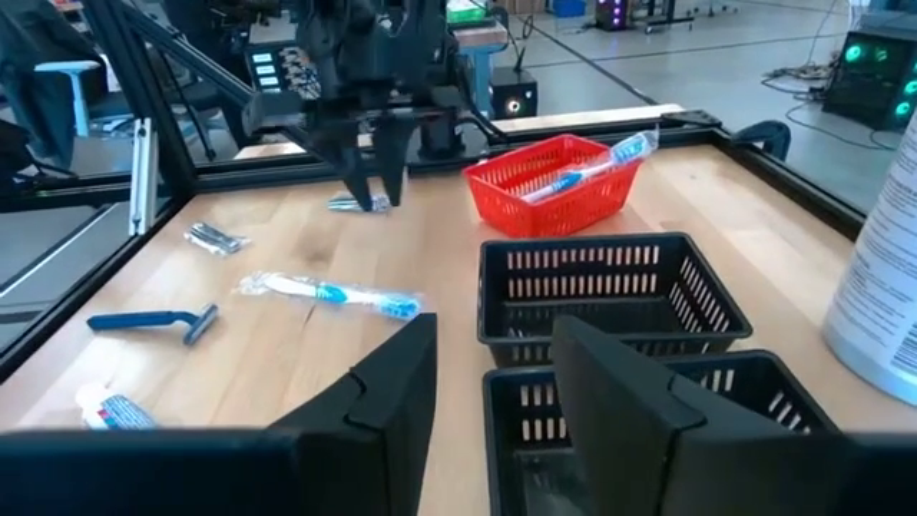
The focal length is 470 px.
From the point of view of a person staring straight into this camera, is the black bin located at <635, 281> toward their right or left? Left
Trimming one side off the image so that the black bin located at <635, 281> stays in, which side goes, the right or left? Left
